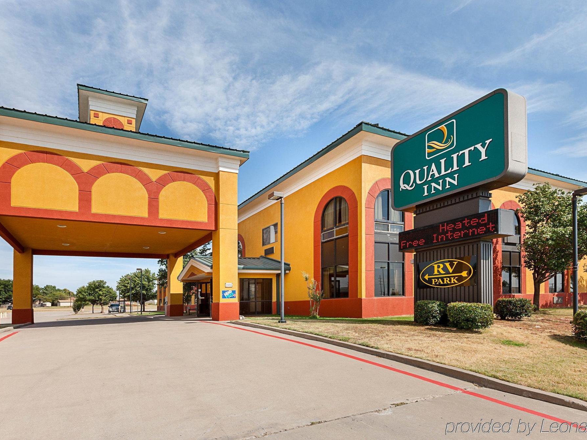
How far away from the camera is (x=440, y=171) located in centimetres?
1430

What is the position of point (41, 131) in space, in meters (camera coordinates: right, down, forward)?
(-10.74, -3.76, 16.82)

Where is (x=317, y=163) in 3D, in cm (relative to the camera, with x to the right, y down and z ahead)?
(153, -352, 2493)

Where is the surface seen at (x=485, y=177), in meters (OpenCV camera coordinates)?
(5.99, -1.31, 12.37)

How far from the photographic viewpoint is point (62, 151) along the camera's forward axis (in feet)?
56.2

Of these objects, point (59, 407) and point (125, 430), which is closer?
point (125, 430)

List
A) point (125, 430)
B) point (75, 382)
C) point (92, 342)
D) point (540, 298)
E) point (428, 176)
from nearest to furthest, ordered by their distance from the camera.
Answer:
point (125, 430)
point (75, 382)
point (92, 342)
point (428, 176)
point (540, 298)

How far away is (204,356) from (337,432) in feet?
18.2

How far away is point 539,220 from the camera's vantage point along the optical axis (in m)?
22.8

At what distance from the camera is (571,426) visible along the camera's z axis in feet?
16.3

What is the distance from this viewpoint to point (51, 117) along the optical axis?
16443 millimetres

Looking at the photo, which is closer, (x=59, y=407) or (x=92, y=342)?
(x=59, y=407)

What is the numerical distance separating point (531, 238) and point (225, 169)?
55.9 feet

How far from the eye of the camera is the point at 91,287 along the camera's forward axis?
61.2 metres

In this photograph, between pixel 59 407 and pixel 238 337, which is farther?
pixel 238 337

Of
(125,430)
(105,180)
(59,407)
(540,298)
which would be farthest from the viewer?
(540,298)

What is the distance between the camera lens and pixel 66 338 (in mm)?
13897

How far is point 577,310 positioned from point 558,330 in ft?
3.20

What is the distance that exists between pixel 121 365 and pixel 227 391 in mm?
3472

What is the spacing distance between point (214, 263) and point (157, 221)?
3.56 metres

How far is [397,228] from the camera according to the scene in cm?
2198

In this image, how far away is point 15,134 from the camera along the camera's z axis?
16313 millimetres

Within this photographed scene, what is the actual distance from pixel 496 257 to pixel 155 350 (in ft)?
68.6
